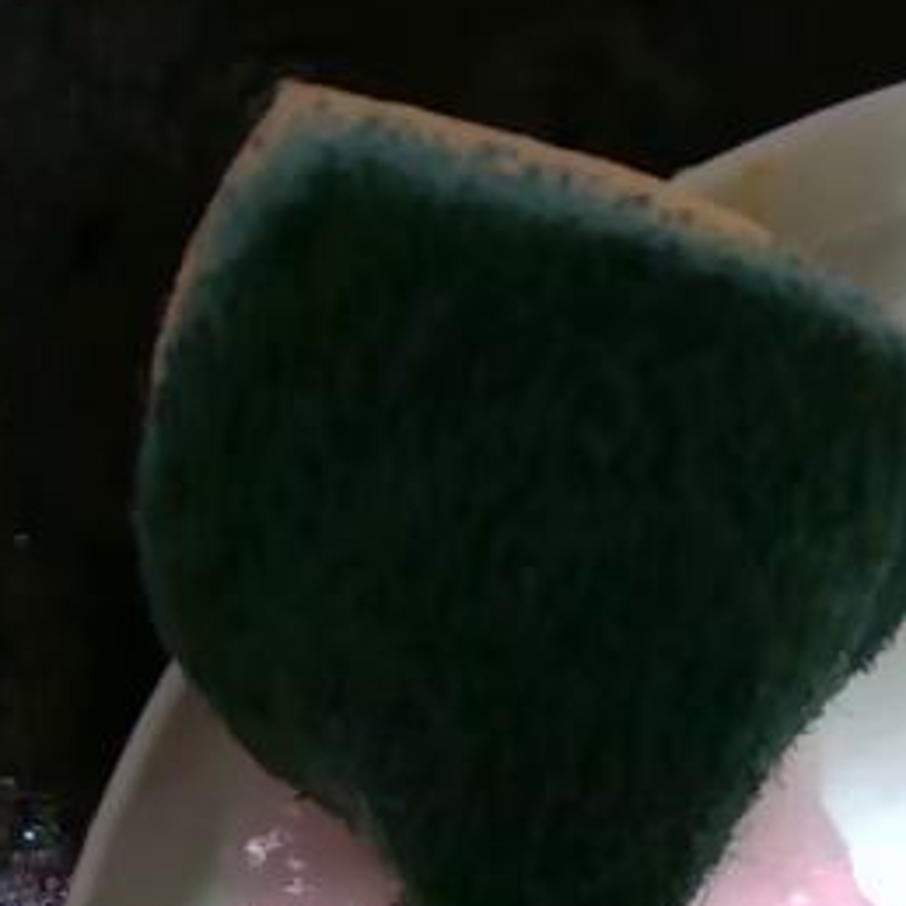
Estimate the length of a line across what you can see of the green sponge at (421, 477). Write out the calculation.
Physical size ≈ 4.9 cm
Endpoints: (181, 265), (763, 779)
Apparent size = √((763 - 181)² + (779 - 265)²) = 776 px
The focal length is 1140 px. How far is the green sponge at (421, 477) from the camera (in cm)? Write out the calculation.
Distance = focal length × physical size / apparent size = 1140 × 4.9 / 776 = 7.2 cm
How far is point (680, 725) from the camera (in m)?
0.070
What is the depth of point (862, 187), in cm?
8.9
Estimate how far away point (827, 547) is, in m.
0.071
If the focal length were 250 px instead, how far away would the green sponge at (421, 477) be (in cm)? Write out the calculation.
Distance = focal length × physical size / apparent size = 250 × 4.9 / 776 = 1.6 cm
